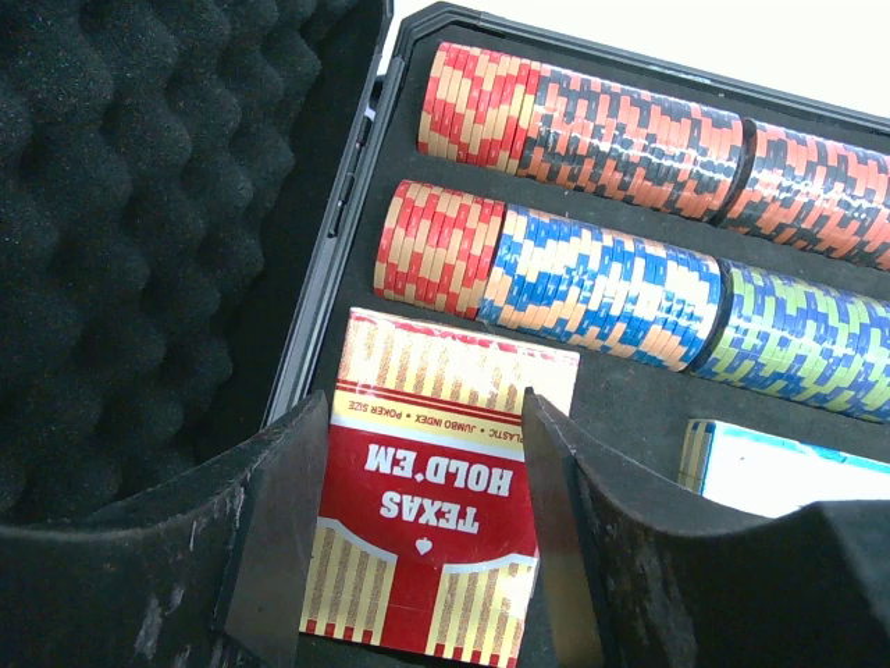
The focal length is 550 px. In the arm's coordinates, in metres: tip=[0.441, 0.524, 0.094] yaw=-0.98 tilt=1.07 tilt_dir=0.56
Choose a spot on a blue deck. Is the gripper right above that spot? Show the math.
Blue deck: at (793, 466)
Spot straight below the gripper: (426, 409)
Gap right in the image ≈ 0.106 m
Gap up in the image ≈ -0.017 m
Image right, in the arm's axes = (cos(yaw), sin(yaw)) = (cos(-0.98), sin(-0.98)) = (0.557, -0.830)
Image up, in the arm's axes = (-sin(yaw), cos(yaw)) = (0.830, 0.557)
Move = gap right * image right + gap up * image up = 0.106 * (0.557, -0.830) + (-0.017) * (0.830, 0.557) = (0.045, -0.097) m
Goal = tip + move = (0.441, 0.524) + (0.045, -0.097) = (0.486, 0.427) m
Distance to move = sqrt(0.045^2 + (-0.097)^2) = 0.107 m
Lined up (within 0.02 m)? 0.107 >= 0.02, so no
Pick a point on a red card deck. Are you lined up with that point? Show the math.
Red card deck: at (424, 501)
Spot straight below the gripper: (426, 409)
Gap right in the image ≈ -0.001 m
Gap up in the image ≈ -0.025 m
Image right, in the arm's axes = (cos(yaw), sin(yaw)) = (cos(-0.98), sin(-0.98)) = (0.557, -0.830)
Image up, in the arm's axes = (-sin(yaw), cos(yaw)) = (0.830, 0.557)
Move = gap right * image right + gap up * image up = -0.001 * (0.557, -0.830) + (-0.025) * (0.830, 0.557) = (-0.021, -0.013) m
Goal = tip + move = (0.441, 0.524) + (-0.021, -0.013) = (0.420, 0.511) m
Distance to move = sqrt((-0.021)^2 + (-0.013)^2) = 0.025 m
Lined up (within 0.02 m)? 0.025 >= 0.02, so no
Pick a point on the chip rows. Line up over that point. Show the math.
Chip rows: at (612, 279)
Spot straight below the gripper: (426, 409)
Gap right in the image ≈ 0.055 m
Gap up in the image ≈ 0.038 m
Image right, in the arm's axes = (cos(yaw), sin(yaw)) = (cos(-0.98), sin(-0.98)) = (0.557, -0.830)
Image up, in the arm's axes = (-sin(yaw), cos(yaw)) = (0.830, 0.557)
Move = gap right * image right + gap up * image up = 0.055 * (0.557, -0.830) + 0.038 * (0.830, 0.557) = (0.062, -0.024) m
Goal = tip + move = (0.441, 0.524) + (0.062, -0.024) = (0.503, 0.500) m
Distance to move = sqrt(0.062^2 + (-0.024)^2) = 0.066 m
Already lined up (within 0.02 m)? 0.066 >= 0.02, so no
